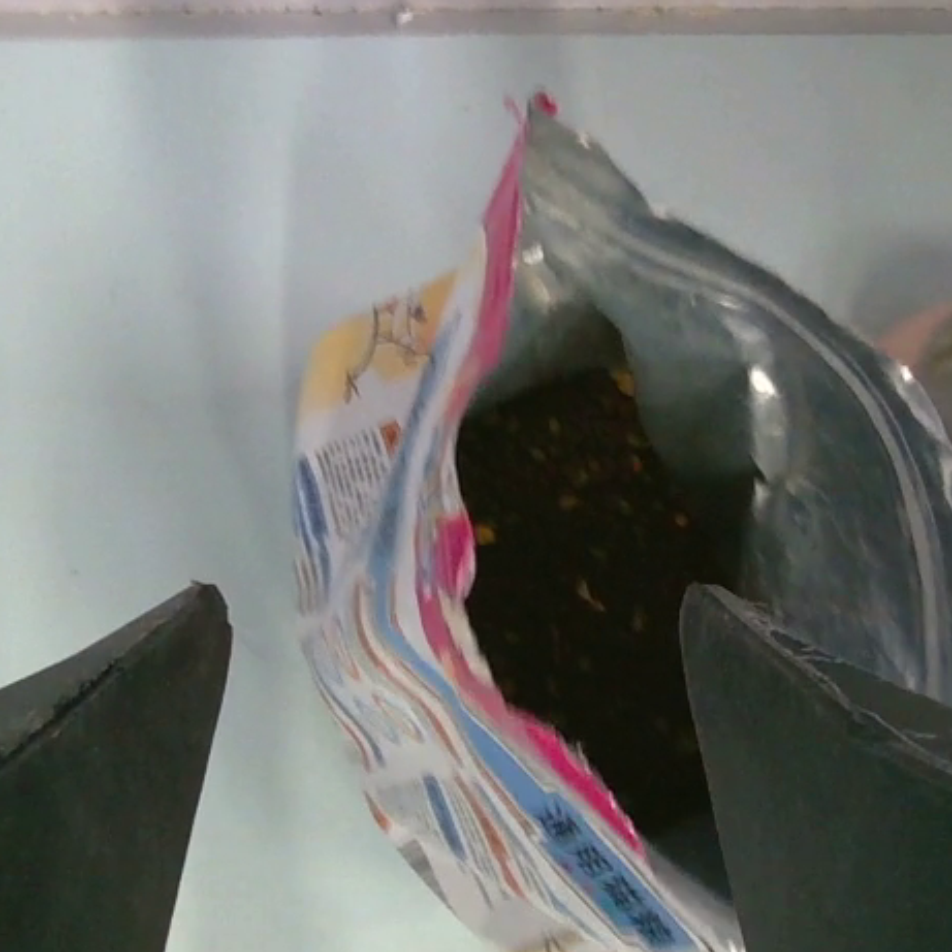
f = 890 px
[request] Current distance from fingertips to the bag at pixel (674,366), in mm?
[reply] approx 158 mm
